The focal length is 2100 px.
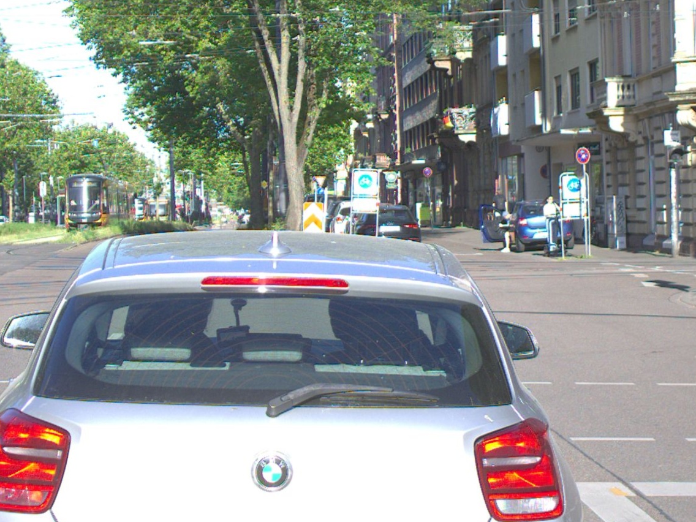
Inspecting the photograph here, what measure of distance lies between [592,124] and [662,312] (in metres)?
35.5

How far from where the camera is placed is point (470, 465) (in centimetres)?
532

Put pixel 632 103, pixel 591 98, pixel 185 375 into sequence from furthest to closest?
1. pixel 591 98
2. pixel 632 103
3. pixel 185 375

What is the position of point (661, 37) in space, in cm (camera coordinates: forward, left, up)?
(5755, -856, 607)

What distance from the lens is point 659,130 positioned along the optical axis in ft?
191

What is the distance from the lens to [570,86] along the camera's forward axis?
74.4m

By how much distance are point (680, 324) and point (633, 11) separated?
36.8 metres

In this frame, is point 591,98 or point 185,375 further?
point 591,98

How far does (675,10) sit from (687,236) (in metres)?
5.87

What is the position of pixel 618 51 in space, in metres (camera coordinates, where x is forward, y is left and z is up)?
(64.03, -8.21, 6.31)

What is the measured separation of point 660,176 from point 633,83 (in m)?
2.68

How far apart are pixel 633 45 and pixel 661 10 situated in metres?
4.38

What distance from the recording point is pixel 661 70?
57647mm

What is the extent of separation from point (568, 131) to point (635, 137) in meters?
5.46

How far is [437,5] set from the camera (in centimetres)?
6373

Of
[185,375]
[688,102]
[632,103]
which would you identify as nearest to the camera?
[185,375]

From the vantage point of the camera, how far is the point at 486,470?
5356mm

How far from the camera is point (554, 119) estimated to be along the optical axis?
75.5 meters

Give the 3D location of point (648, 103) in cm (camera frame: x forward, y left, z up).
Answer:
(6015, -857, 446)

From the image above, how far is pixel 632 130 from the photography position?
6054 centimetres

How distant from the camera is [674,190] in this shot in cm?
5784
